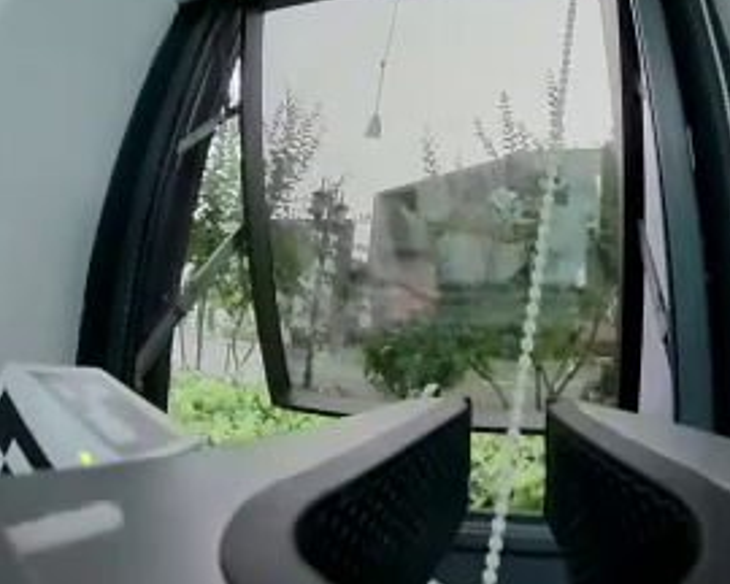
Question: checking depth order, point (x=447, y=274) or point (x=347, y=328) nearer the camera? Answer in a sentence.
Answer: In this photo, of point (x=447, y=274) and point (x=347, y=328), the one closer to the camera is point (x=447, y=274).

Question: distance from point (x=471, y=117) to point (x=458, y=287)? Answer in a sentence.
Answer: The distance from point (x=471, y=117) to point (x=458, y=287) is 27.4 centimetres.

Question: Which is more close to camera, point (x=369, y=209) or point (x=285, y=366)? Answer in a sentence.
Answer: When point (x=369, y=209) and point (x=285, y=366) are compared by distance to the camera, the closer is point (x=369, y=209).

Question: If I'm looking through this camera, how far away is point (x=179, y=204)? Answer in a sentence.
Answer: The distance between the camera and point (x=179, y=204) comes out to 65.2 centimetres.

